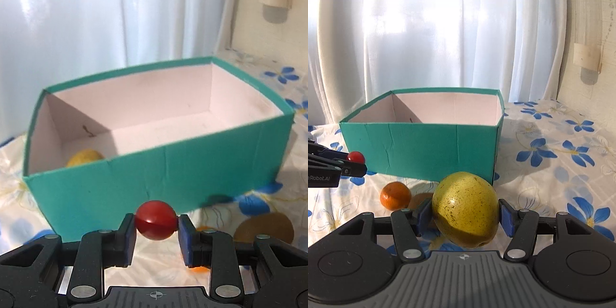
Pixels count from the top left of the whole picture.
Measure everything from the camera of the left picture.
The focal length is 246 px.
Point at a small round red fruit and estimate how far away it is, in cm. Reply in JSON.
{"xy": [156, 219], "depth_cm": 13.1}
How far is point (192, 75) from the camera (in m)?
0.39
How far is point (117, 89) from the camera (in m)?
0.37
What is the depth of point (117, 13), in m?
0.43
